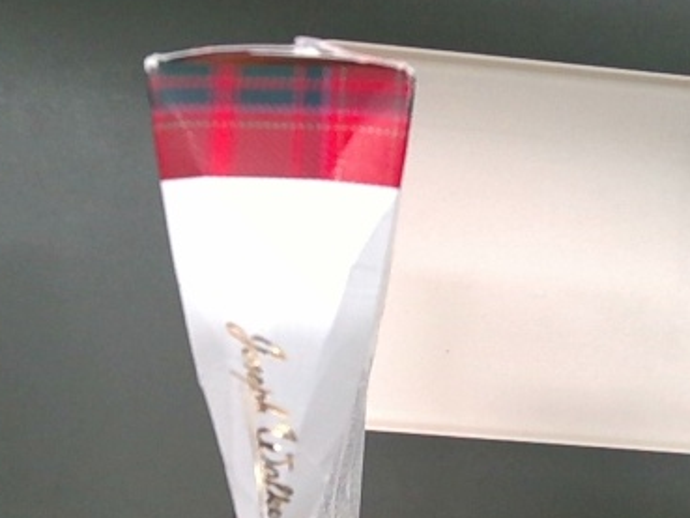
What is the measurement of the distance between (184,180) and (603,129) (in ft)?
1.483

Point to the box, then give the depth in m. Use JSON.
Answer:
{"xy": [275, 339], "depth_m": 0.123}

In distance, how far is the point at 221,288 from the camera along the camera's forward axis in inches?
4.91

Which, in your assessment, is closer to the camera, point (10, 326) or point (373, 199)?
point (373, 199)

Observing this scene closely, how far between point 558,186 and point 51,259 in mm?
361

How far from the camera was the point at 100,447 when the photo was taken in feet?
1.683

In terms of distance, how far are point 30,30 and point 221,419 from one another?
18.37 inches

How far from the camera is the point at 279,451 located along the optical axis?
122 millimetres

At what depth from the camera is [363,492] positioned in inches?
20.52

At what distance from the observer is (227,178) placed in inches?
5.02

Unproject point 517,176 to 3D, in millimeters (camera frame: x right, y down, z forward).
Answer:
(121, -57, 521)

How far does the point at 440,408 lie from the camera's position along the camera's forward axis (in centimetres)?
52.0

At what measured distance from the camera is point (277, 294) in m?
0.124

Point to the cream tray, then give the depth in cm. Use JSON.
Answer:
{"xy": [593, 264], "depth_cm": 52.4}

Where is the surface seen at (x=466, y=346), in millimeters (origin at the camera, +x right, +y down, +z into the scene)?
(87, 64, 520)

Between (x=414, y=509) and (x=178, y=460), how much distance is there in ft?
0.580

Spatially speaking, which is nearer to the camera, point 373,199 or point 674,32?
point 373,199

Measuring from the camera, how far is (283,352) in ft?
0.404

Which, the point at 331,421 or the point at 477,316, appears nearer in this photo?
the point at 331,421
